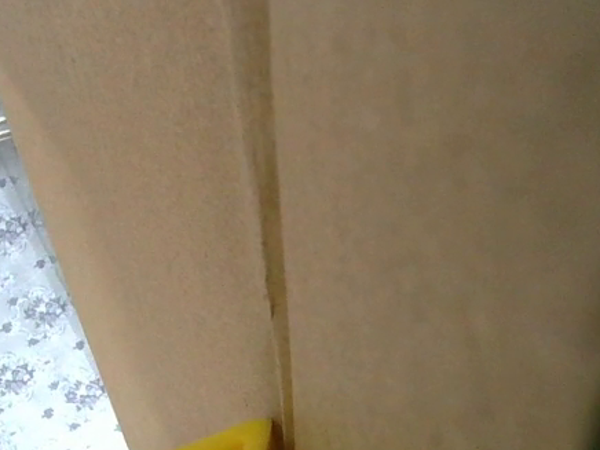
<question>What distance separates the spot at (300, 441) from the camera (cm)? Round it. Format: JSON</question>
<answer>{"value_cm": 9}</answer>
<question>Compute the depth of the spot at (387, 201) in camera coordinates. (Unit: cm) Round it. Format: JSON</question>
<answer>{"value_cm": 6}</answer>
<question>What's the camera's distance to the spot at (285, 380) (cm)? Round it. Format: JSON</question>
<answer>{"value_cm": 9}</answer>
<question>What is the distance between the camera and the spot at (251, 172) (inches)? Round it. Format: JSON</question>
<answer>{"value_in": 3}</answer>
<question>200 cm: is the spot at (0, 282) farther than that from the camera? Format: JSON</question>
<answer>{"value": false}</answer>
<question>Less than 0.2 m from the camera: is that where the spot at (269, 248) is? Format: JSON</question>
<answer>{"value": true}</answer>
